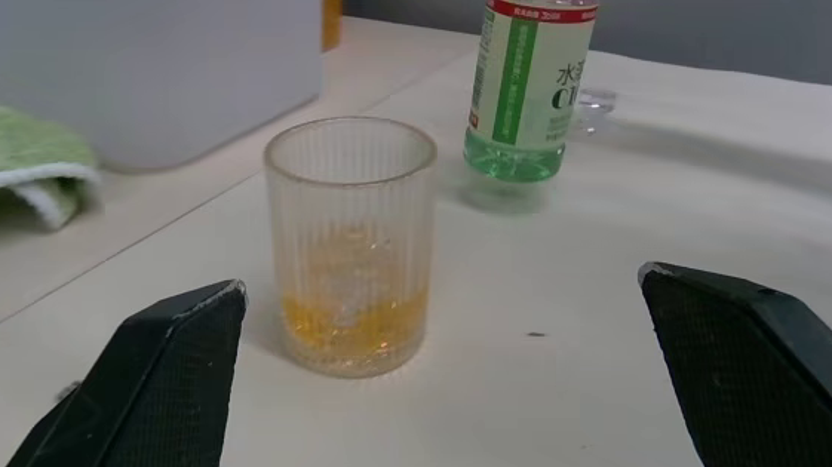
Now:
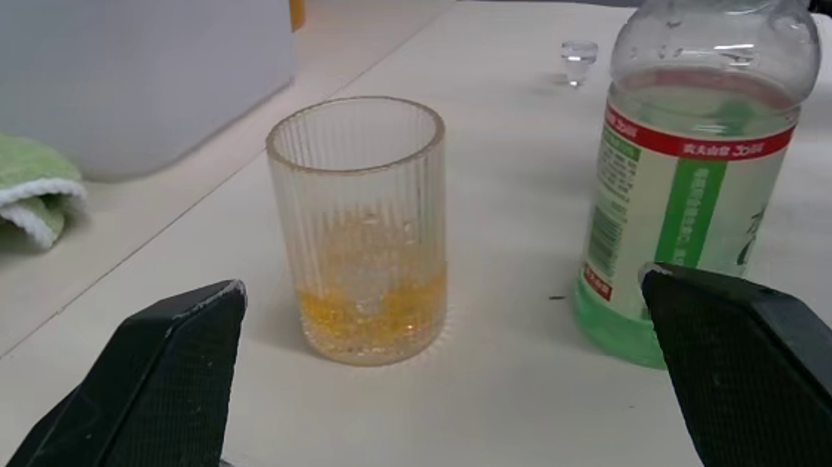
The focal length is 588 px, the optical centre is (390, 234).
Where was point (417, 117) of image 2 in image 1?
[410, 141]
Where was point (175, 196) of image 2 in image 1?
[185, 194]
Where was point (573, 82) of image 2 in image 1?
[590, 129]
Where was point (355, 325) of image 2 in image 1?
[331, 335]
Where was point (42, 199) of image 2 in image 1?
[57, 181]
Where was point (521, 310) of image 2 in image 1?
[498, 342]
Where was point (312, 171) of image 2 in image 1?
[303, 181]
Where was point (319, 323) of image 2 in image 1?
[297, 330]
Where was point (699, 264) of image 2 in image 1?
hidden
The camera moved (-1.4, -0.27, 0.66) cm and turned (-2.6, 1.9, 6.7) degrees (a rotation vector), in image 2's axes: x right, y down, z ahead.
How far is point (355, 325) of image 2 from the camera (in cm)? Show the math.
In image 1: (331, 335)
Lens distortion: small
Corrected for the turn = (331, 335) rotated by (2.6, -1.9, -6.7) degrees = (322, 315)
Shift in x = 322 - 355 = -33 px
Pixels from centre = 322 - 390 = -68 px
Depth = (focal length * move right - pixels from centre * move ahead) / shift = (588 * (-1.4) - (-68) * 0.66) / (-33) = (-823.2 - (-44.88)) / (-33) = -778.32 / (-33) = 23.6 cm
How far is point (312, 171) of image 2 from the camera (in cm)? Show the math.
In image 1: (303, 181)
Lens distortion: small
Corrected for the turn = (303, 181) rotated by (2.6, -1.9, -6.7) degrees = (275, 165)
Shift in x = 275 - 312 = -37 px
Pixels from centre = 275 - 390 = -115 px
Depth = (focal length * move right - pixels from centre * move ahead) / shift = (588 * (-1.4) - (-115) * 0.66) / (-37) = (-823.2 - (-75.9)) / (-37) = -747.3 / (-37) = 20.2 cm
